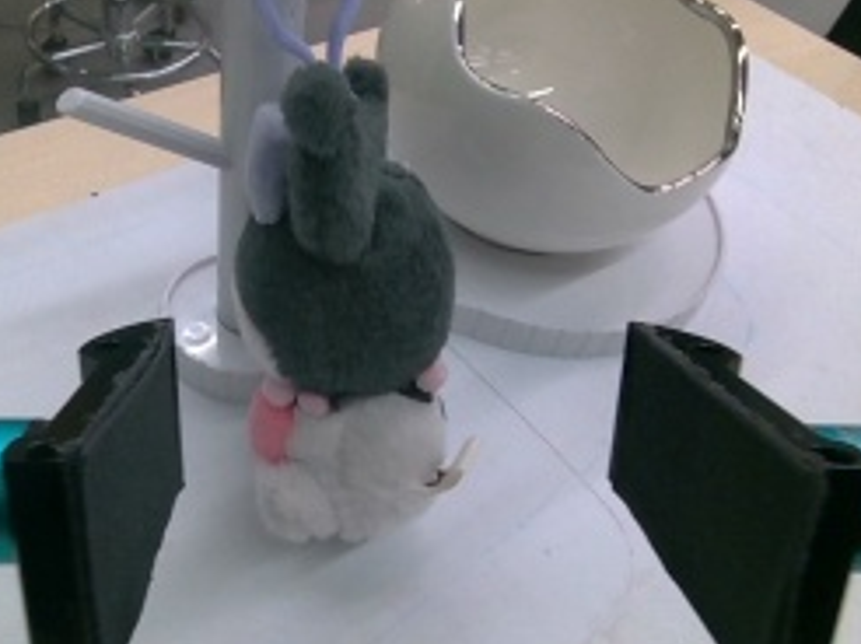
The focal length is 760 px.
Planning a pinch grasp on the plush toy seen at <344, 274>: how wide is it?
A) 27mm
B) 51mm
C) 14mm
B)
